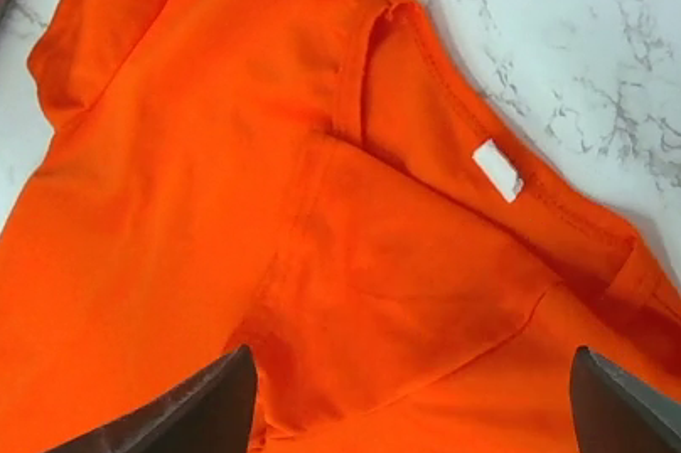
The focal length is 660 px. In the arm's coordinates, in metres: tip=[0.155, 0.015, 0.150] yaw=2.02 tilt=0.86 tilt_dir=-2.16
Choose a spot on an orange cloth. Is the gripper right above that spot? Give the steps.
Orange cloth: pixel (258, 179)
Spot straight below the gripper: (584, 281)
Error right in the image ≈ -0.174 m
Error up in the image ≈ 0.040 m
Image right, in the arm's axes = (cos(yaw), sin(yaw)) = (cos(2.02), sin(2.02)) = (-0.434, 0.901)
Image up, in the arm's axes = (-sin(yaw), cos(yaw)) = (-0.901, -0.434)
Move = error right * image right + error up * image up = -0.174 * (-0.434, 0.901) + 0.040 * (-0.901, -0.434) = (0.039, -0.174) m
Goal = tip + move = (0.155, 0.015) + (0.039, -0.174) = (0.194, -0.159) m
Length of the move = sqrt(0.039^2 + (-0.174)^2) = 0.178 m
Lined up (within 0.02 m)? 0.178 >= 0.02, so no
